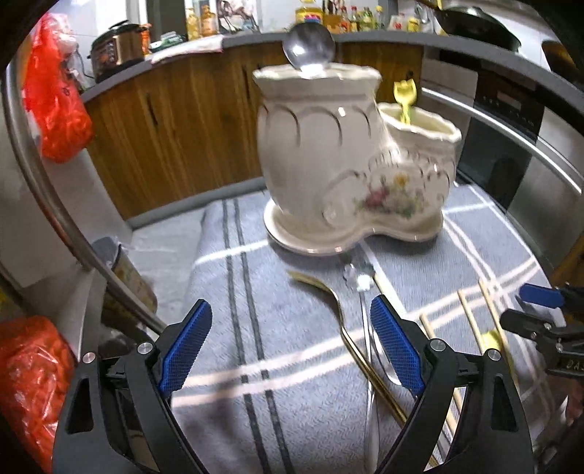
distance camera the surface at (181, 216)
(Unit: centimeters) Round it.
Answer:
108cm
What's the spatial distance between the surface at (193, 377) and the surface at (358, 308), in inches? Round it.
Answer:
5in
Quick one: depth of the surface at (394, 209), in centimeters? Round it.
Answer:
17cm
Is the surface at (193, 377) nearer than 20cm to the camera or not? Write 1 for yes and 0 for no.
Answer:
1
